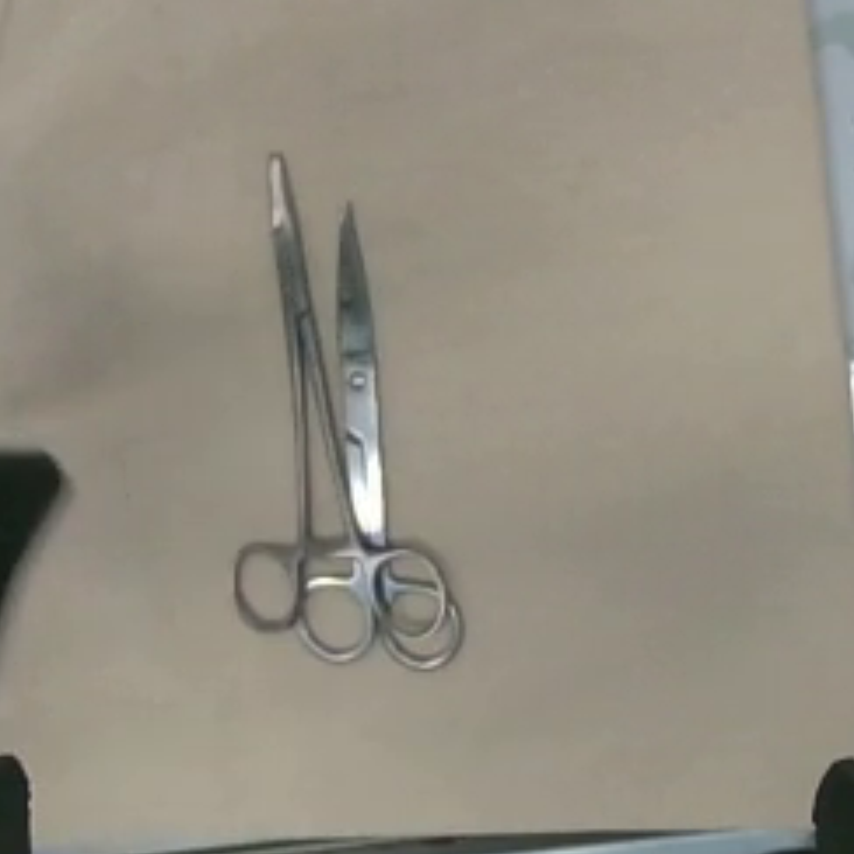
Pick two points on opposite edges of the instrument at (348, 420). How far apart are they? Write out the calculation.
Physical size: about 13.3 cm
Edge pixels: (348, 208), (348, 659)
Size in the image = 659 - 208 = 451 px
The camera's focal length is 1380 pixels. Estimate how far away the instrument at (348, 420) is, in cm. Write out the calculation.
Depth = focal length * physical size / size in the image = 1380 * 13.3 / 451 = 40.7 cm
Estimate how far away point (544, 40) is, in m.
0.338
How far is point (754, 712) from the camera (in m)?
0.391
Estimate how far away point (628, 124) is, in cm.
34.1
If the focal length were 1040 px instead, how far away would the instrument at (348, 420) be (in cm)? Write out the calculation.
Depth = focal length * physical size / size in the image = 1040 * 13.3 / 451 = 30.7 cm
